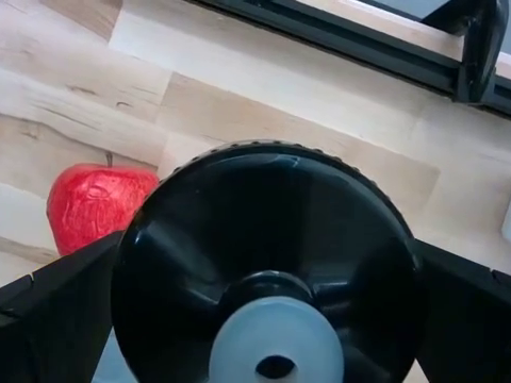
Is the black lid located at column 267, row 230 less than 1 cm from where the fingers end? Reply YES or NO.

NO.

